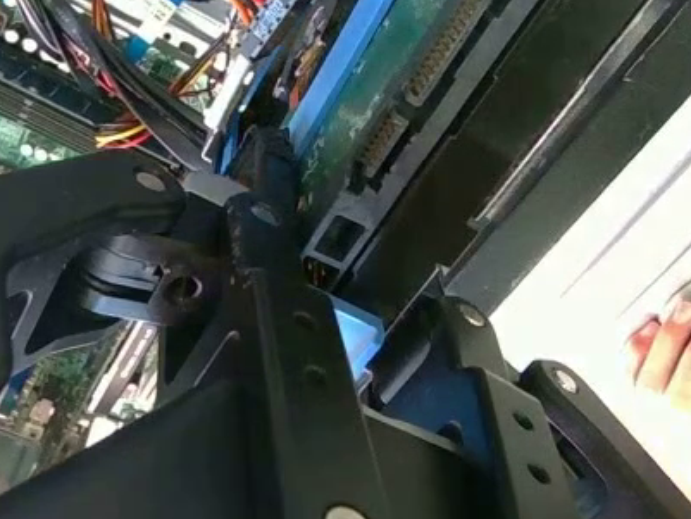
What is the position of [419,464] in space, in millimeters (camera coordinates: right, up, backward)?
(9, -25, -86)

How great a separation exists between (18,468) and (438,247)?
1.220 ft

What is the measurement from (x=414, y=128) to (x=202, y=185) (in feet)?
0.128

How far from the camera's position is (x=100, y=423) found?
450mm

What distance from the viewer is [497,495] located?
3.16 inches

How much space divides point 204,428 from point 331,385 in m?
0.016

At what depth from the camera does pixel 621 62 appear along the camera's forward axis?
0.180 m

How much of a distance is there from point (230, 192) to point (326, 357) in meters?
0.050

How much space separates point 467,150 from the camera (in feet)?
0.392

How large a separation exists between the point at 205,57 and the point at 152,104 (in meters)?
0.033

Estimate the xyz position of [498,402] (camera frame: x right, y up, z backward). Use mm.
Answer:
(21, -19, -96)

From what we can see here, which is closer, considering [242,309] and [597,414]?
[242,309]

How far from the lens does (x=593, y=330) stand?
45.2 cm

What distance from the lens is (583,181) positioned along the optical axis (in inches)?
7.63

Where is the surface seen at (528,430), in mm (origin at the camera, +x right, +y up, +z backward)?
(24, -22, -93)

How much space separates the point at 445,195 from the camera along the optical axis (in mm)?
123

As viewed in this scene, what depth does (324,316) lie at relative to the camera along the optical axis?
0.304 ft

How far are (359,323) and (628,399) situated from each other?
368mm

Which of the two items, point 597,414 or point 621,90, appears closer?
point 597,414

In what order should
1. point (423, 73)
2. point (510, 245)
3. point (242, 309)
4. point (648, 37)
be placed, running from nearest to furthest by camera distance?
point (242, 309) < point (423, 73) < point (648, 37) < point (510, 245)

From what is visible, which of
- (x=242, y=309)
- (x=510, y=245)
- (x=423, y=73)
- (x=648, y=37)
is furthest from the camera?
(x=510, y=245)

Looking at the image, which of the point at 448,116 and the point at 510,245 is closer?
the point at 448,116

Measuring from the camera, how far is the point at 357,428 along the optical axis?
0.076 metres
